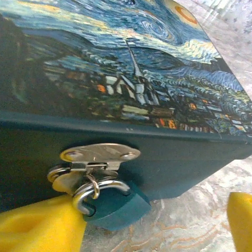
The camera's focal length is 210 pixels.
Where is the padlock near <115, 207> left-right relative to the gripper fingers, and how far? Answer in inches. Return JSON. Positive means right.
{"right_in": -0.6}

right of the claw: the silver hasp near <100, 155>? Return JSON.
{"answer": false}

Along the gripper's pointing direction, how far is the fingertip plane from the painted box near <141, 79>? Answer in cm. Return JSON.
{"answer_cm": 0.5}

